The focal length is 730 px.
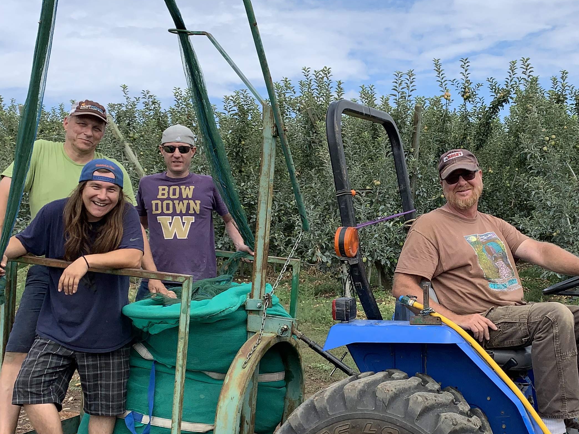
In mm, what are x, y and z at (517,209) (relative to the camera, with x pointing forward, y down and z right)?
(10503, -117, 3376)

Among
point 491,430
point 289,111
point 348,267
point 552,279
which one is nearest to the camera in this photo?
point 491,430

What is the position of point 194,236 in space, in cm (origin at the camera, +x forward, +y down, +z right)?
(415, 11, -51)

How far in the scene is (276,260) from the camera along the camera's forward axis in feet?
12.8

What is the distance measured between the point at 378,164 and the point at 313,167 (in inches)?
46.2

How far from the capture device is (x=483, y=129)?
10.3 metres

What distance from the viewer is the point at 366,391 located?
2787mm

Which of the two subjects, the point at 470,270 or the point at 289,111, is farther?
the point at 289,111

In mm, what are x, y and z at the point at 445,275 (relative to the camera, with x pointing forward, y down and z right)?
(3181, 259, 689)

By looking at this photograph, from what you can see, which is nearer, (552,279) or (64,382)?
(64,382)

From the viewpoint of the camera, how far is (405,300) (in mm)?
2988

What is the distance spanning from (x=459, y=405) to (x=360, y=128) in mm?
8480

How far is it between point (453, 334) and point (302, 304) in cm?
685

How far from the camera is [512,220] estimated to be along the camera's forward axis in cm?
1019

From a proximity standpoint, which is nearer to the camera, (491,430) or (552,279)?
(491,430)

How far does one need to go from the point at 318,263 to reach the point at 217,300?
7282 mm

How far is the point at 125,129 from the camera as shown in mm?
15222

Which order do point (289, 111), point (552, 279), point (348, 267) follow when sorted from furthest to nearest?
point (289, 111), point (552, 279), point (348, 267)

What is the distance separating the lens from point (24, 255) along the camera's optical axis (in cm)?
351

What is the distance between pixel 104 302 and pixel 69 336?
0.68 feet

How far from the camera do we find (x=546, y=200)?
867 cm

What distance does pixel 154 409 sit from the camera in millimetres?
3495

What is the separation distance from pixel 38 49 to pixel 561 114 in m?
8.43
